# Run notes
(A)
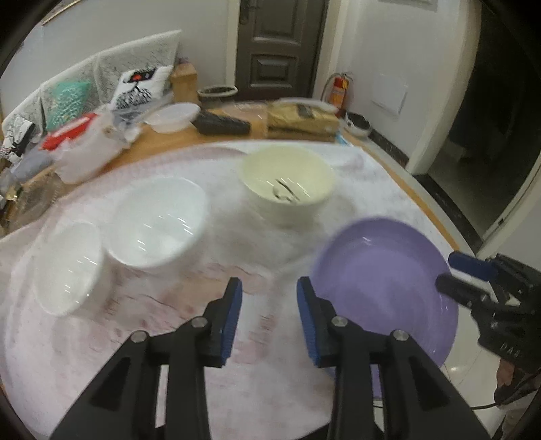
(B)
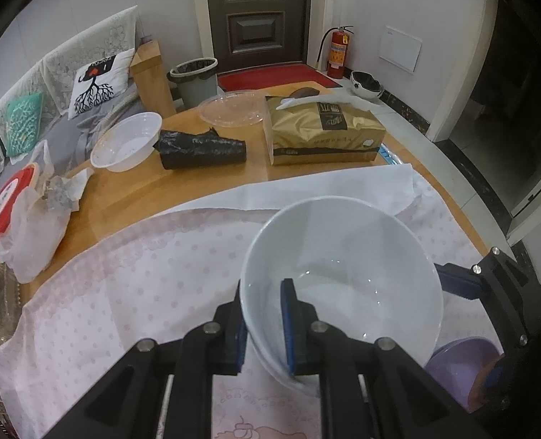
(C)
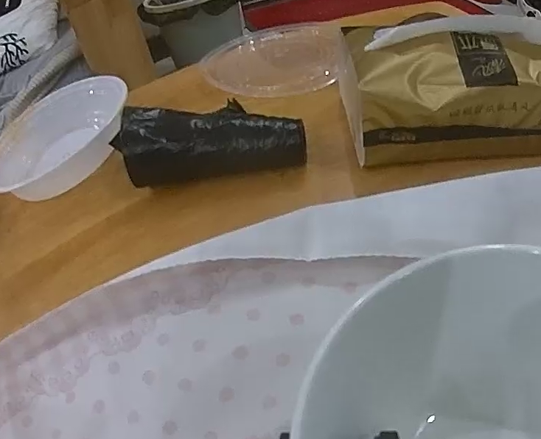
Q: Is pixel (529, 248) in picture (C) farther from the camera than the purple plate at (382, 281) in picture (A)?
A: no
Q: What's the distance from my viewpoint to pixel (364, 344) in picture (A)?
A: ~2.4 inches
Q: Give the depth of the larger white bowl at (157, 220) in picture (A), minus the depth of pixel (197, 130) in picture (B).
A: -4.3 inches
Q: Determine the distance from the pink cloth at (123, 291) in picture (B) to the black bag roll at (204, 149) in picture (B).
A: ~8.0 inches
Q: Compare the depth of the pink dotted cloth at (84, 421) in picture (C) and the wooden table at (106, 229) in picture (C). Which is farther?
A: the wooden table
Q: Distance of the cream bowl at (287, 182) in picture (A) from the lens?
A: ~12.0 inches
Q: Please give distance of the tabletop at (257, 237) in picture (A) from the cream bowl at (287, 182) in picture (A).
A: ~4.0 inches
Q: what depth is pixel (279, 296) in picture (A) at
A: ~8.2 inches
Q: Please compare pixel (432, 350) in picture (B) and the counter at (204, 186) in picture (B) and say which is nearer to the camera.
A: pixel (432, 350) in picture (B)
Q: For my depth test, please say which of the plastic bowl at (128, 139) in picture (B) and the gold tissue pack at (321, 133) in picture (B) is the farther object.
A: the plastic bowl
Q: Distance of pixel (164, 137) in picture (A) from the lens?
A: ~15.9 inches
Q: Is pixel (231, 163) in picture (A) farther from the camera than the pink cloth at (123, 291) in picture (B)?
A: yes
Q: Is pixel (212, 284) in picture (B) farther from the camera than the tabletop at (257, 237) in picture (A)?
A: no
